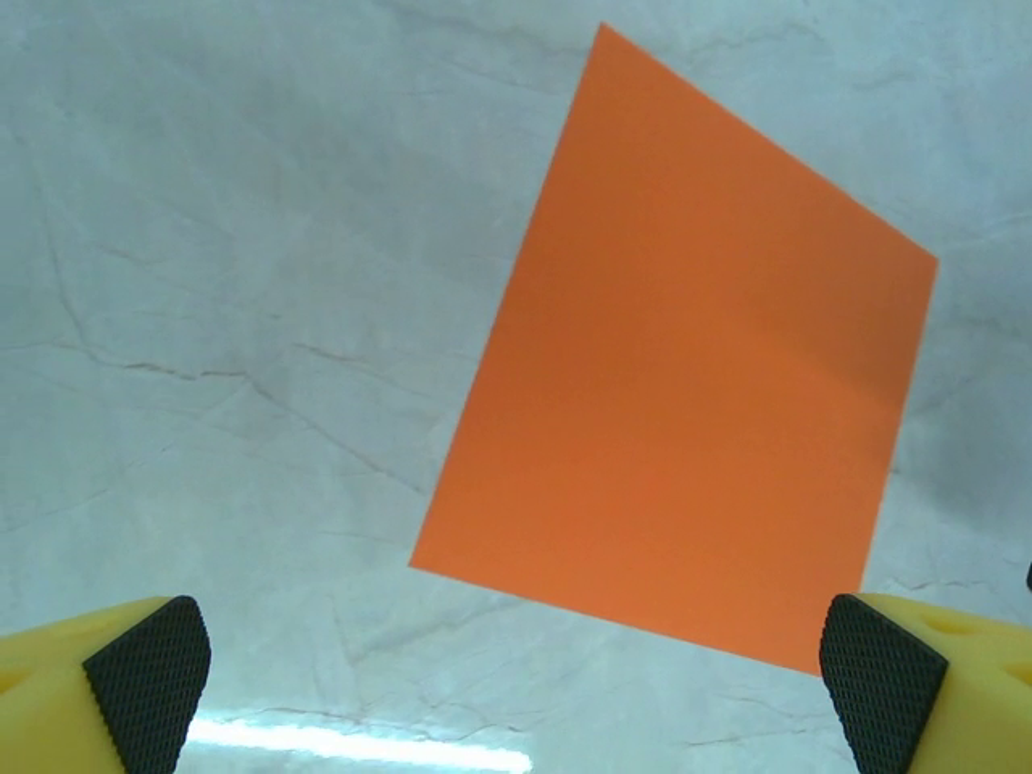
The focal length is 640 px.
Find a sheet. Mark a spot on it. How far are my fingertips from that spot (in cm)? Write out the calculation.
Where the fingertips would meet: at (512, 628), depth ≈ 9.3 cm
Sheet: at (694, 357), depth ≈ 22.9 cm
Forward = object depth - fingertip depth = 22.9 - 9.3 = 13.6 cm
Right of the fingertips ≈ 6.7 cm
Down from the fingertips ≈ -4.7 cm
Distance = √(forward² + right² + down²) = √(13.6² + 6.7² + (-4.7)²) = 15.9 cm
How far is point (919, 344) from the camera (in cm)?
27.9
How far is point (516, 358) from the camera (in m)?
0.201
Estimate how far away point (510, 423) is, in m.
0.200
